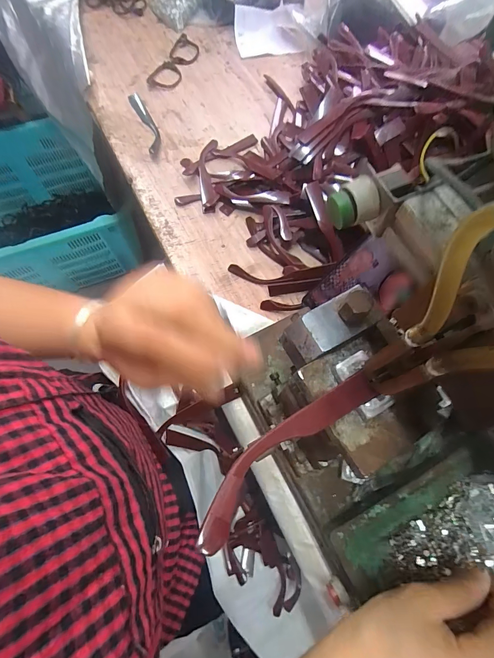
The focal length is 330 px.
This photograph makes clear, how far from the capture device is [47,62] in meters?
1.06

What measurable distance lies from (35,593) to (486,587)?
303mm

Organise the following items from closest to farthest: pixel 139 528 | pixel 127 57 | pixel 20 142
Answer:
pixel 139 528, pixel 127 57, pixel 20 142

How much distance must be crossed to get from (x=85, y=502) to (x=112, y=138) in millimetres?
618

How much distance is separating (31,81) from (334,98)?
1.17 metres

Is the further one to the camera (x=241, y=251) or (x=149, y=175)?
(x=149, y=175)

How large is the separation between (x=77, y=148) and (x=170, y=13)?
2.140 feet

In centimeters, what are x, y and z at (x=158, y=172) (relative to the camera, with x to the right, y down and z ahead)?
(-15.2, -27.0, 57.6)

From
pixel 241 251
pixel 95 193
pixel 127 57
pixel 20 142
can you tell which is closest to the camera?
pixel 241 251

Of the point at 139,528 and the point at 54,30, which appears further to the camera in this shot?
the point at 54,30

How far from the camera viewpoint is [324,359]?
24.2 centimetres

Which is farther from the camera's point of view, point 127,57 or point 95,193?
point 95,193

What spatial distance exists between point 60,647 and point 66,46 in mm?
937

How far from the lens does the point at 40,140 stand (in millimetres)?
1294

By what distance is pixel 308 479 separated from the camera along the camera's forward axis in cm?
35.2

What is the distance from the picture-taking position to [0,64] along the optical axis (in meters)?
1.10

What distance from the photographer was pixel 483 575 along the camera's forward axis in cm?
25.6

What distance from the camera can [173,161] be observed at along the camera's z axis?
0.59m

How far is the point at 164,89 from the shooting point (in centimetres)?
66.3

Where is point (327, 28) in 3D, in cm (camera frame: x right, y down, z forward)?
(16.0, -60.2, 66.7)

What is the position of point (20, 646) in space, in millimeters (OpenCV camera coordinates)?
(-104, 147, 154)

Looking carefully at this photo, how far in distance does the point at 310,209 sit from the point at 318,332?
0.31 metres

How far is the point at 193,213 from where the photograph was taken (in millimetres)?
539
